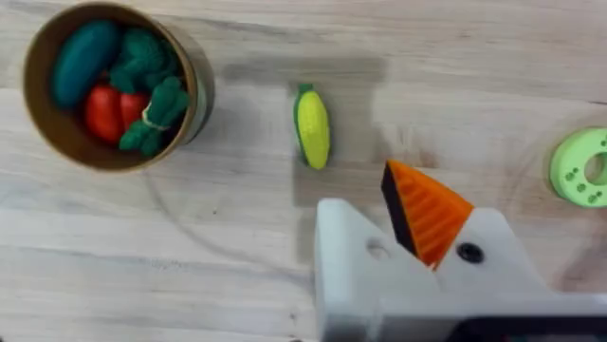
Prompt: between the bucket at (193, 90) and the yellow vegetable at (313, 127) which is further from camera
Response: yellow vegetable

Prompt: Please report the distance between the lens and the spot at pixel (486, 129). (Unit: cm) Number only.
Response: 40.1

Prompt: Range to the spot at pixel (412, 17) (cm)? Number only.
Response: 39.0

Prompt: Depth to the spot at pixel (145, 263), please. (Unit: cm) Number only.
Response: 40.5

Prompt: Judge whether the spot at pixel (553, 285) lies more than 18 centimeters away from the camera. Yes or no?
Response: yes

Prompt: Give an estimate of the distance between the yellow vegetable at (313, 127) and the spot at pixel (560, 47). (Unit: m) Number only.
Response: 0.301

